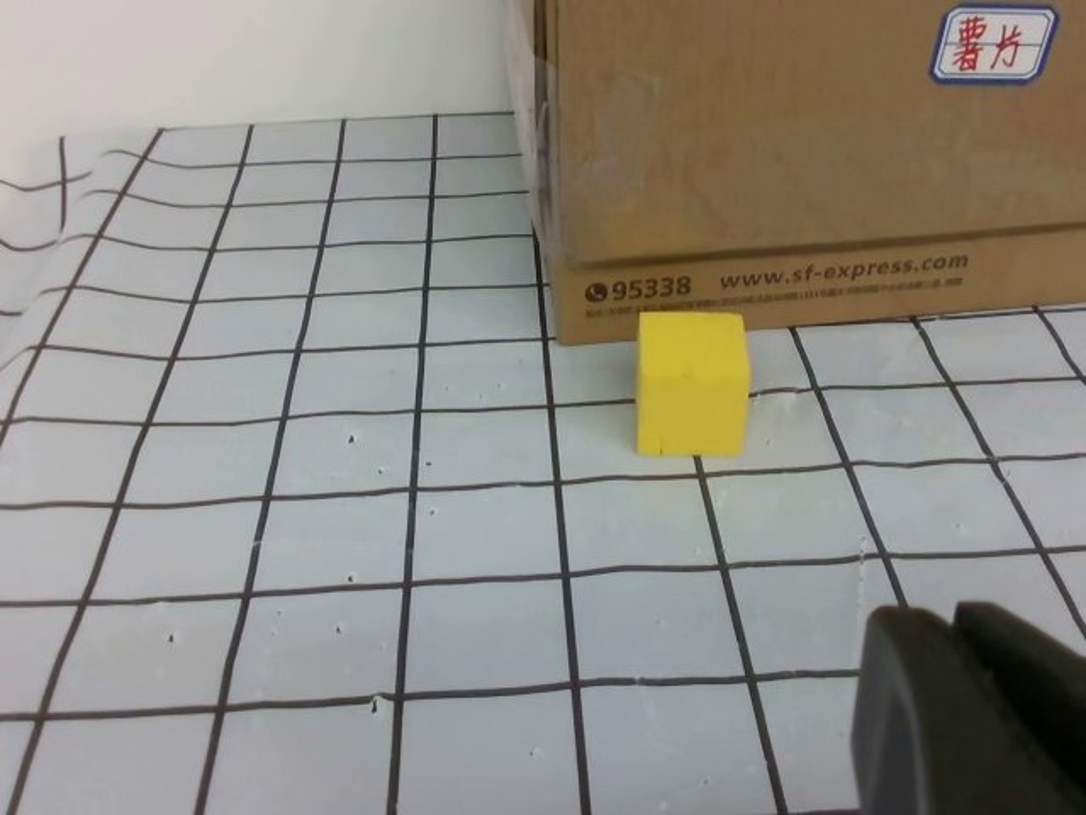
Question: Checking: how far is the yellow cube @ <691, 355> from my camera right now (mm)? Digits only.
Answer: 340

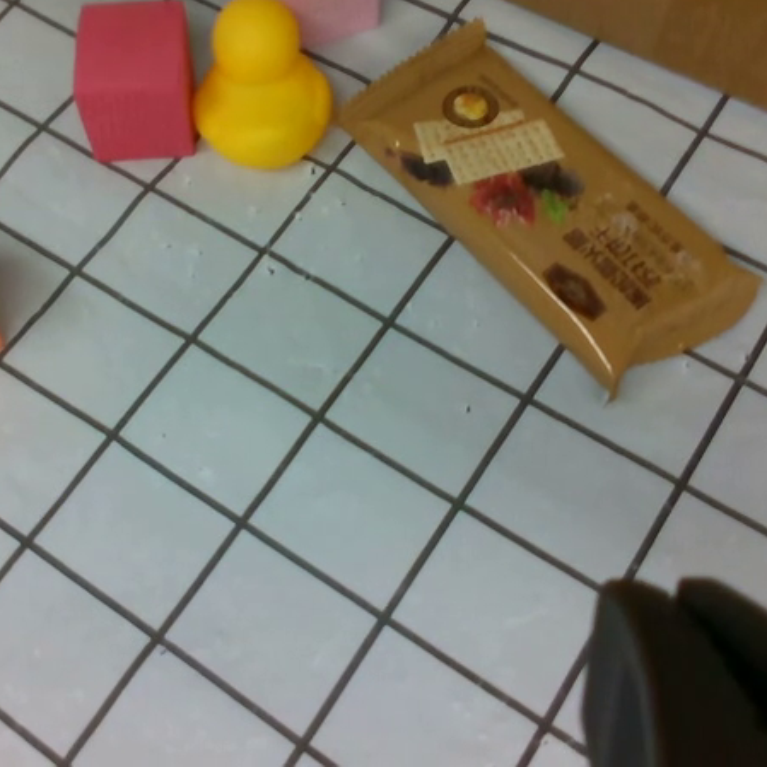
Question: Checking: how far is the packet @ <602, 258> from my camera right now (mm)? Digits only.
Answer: 311

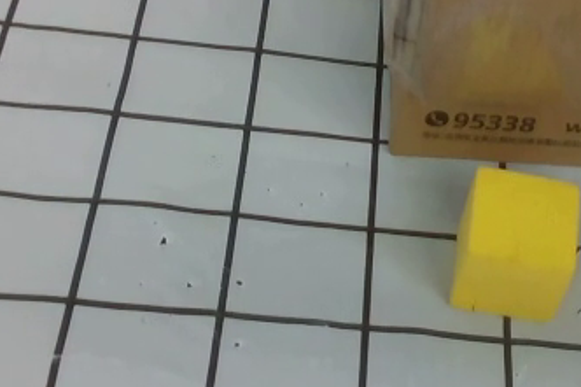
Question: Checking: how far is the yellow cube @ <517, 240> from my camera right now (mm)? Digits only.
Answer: 342

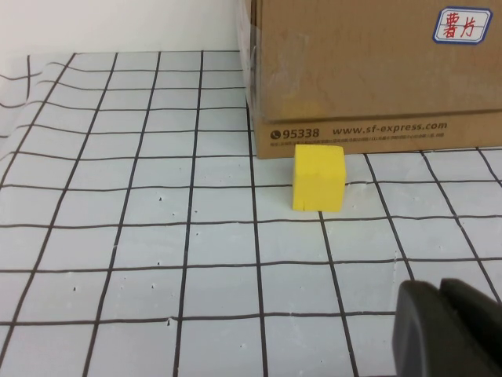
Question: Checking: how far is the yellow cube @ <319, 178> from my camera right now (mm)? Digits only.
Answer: 335

